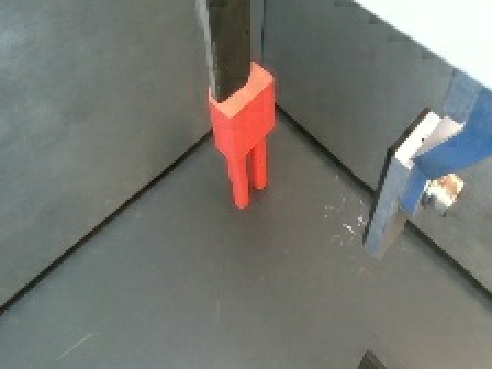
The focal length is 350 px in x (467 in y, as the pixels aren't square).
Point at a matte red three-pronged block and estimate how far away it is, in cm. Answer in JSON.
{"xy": [242, 121], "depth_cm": 28.4}
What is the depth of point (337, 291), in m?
0.314
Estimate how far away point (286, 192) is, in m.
0.366
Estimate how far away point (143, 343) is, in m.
0.294
